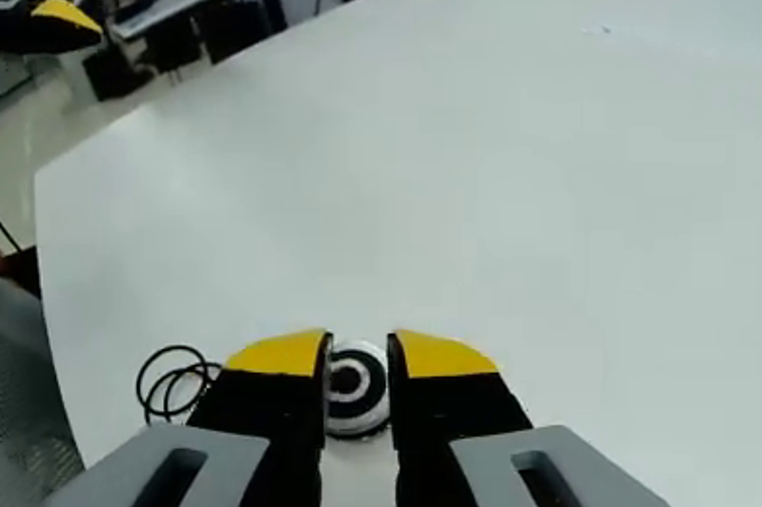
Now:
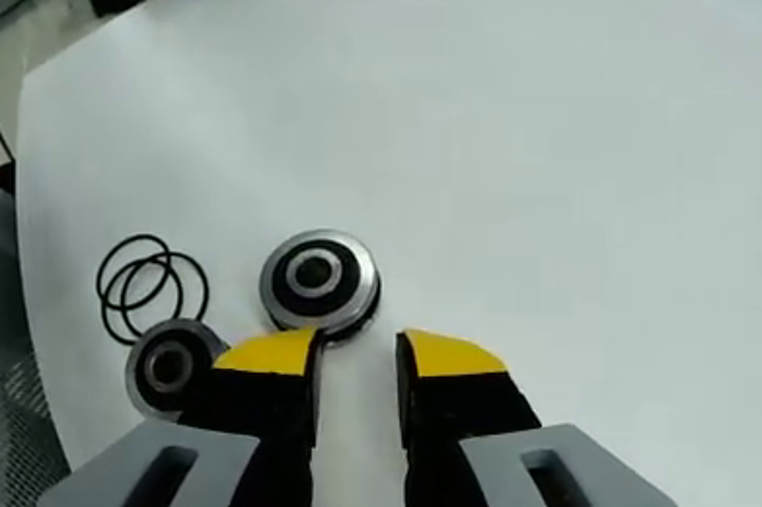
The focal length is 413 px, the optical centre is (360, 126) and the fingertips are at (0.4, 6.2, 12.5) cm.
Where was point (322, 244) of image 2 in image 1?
[353, 354]
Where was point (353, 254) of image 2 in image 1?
[378, 361]
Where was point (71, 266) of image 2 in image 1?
[99, 354]
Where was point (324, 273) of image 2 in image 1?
[354, 381]
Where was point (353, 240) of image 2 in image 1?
[377, 349]
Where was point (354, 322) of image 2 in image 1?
[380, 423]
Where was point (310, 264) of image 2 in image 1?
[342, 372]
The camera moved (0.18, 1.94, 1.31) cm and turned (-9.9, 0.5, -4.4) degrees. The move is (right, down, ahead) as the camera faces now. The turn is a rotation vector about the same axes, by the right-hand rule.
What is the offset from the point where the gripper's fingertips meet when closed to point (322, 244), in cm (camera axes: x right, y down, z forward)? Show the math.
Match in image 1: (353, 354)
Lens distortion: too large to triangulate
Estimated depth ~ 14.4 cm
Right of the camera ~ -1.4 cm
Down from the camera ~ 4.3 cm
From the fingertips = (right, down, depth) - fingertips = (-1.4, 4.3, 14.4) - (0.4, 6.2, 12.5) = (-1.8, -1.9, 1.9) cm
If I closed now, would that point be between the fingertips? no
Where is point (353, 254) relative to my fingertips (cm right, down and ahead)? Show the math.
Match in image 1: (378, 361)
Lens distortion: too large to triangulate
Estimated depth ~ 13.9 cm
Right of the camera ~ -0.2 cm
Down from the camera ~ 4.5 cm
From the fingertips = (right, down, depth) - fingertips = (-0.2, 4.5, 13.9) - (0.4, 6.2, 12.5) = (-0.6, -1.7, 1.4) cm
If I closed now, would that point be between the fingertips? maybe
